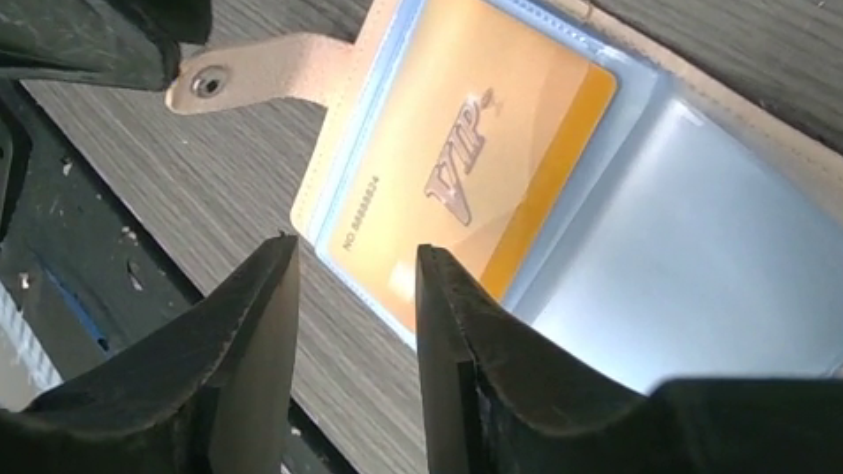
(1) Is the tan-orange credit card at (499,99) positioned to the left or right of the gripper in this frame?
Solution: right
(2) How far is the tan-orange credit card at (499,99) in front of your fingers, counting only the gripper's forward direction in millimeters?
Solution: 45 millimeters
